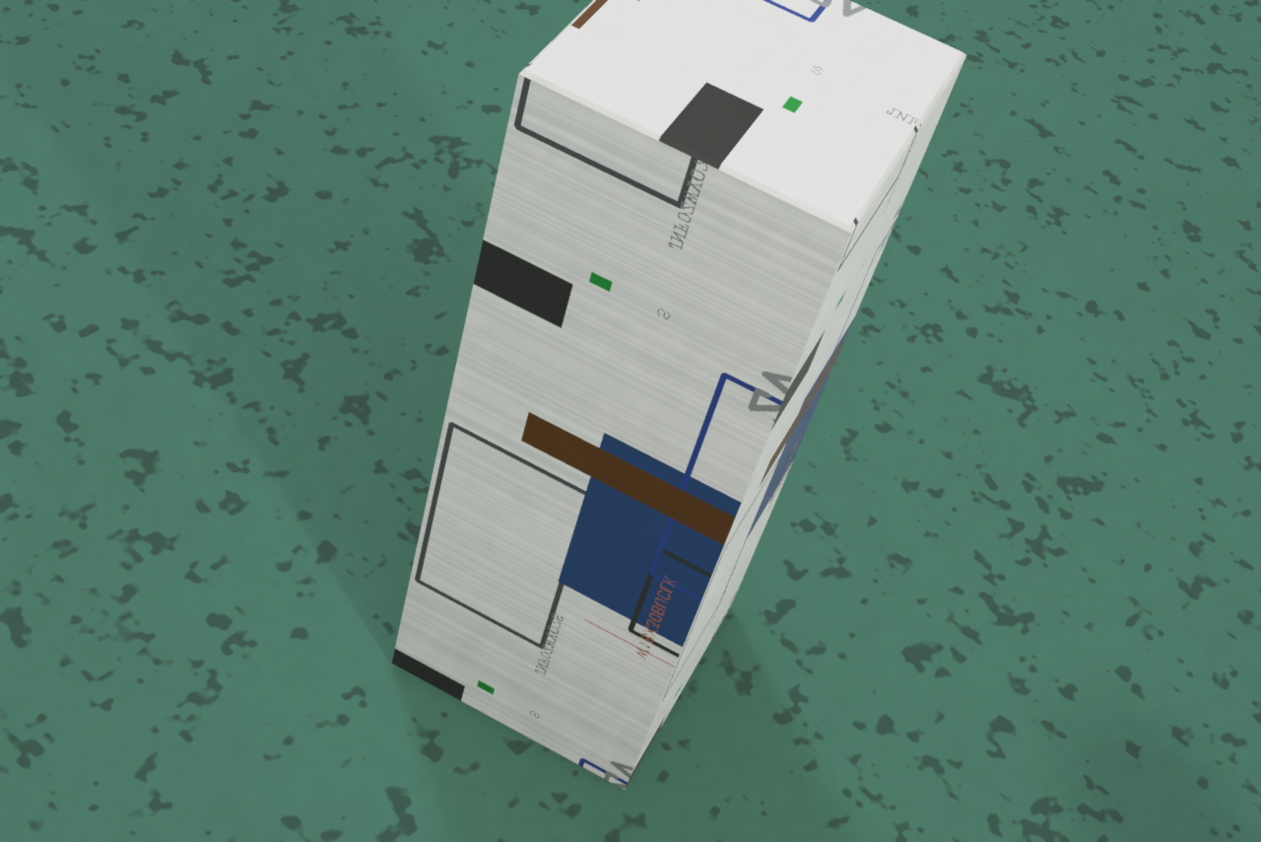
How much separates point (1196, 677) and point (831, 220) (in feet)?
0.860

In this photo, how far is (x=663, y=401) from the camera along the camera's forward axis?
36.7 centimetres

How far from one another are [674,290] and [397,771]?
0.161 meters

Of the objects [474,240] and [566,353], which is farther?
[474,240]

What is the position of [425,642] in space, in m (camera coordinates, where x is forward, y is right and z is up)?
(0.452, -0.051, -0.055)

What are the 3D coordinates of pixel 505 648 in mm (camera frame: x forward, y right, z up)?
(439, -30, -55)

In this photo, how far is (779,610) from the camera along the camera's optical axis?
1.659ft

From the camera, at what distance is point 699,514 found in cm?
38.2

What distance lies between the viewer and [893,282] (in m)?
0.616

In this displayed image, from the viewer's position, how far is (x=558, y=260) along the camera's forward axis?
35.6 cm

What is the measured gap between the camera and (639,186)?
336 mm

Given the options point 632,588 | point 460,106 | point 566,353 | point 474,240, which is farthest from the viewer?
point 460,106

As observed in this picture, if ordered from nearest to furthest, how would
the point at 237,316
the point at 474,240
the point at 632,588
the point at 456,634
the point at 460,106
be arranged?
the point at 632,588 < the point at 456,634 < the point at 237,316 < the point at 474,240 < the point at 460,106

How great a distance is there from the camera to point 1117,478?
574 mm

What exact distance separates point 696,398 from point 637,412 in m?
0.015

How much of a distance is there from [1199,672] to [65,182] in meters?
0.372

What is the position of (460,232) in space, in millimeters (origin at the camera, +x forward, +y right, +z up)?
(585, -55, 61)

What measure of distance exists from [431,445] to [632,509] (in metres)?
0.142

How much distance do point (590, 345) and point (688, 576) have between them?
0.200ft

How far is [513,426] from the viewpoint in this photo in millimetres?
390

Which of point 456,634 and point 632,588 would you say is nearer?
point 632,588

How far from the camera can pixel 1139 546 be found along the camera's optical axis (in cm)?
55.5

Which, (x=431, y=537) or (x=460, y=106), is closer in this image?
(x=431, y=537)
